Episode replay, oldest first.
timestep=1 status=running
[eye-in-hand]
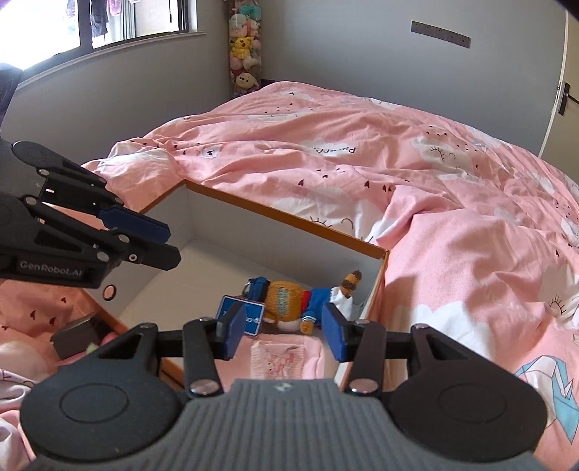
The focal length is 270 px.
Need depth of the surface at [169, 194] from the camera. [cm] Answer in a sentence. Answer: The distance from the camera to the surface at [169, 194] comes out to 35.3 cm.
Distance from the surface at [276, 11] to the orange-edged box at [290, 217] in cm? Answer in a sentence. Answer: The segment joining the orange-edged box at [290, 217] and the surface at [276, 11] has a length of 224.9 cm.
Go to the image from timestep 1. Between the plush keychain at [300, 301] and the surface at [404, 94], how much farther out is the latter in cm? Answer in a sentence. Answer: The offset in depth of the surface at [404, 94] relative to the plush keychain at [300, 301] is 133.0 cm.
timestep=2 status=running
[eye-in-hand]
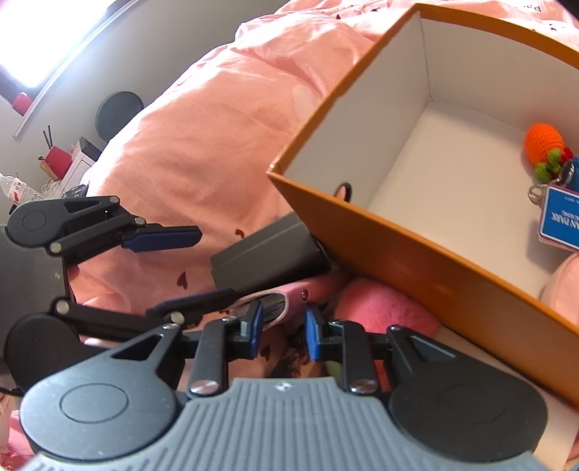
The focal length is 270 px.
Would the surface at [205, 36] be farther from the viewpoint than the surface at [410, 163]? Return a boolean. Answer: True
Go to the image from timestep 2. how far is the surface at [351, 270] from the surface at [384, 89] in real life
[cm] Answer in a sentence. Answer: A string stretched from the surface at [384, 89] to the surface at [351, 270] would measure 13.1 cm.
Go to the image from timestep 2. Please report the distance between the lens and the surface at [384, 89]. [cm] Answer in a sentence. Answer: Relative to the camera, the surface at [384, 89] sits at a depth of 16.1 cm.
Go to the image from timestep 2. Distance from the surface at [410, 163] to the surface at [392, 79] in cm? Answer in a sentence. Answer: Measured point to point, the surface at [392, 79] and the surface at [410, 163] are 8.3 cm apart.
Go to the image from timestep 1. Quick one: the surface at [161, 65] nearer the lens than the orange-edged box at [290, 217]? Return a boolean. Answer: False
